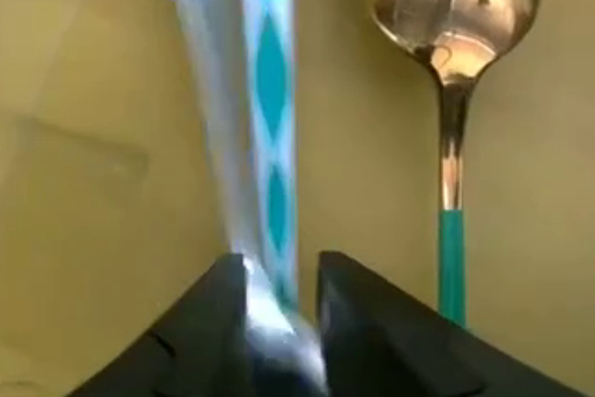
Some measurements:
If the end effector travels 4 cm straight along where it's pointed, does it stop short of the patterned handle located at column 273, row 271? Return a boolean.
false
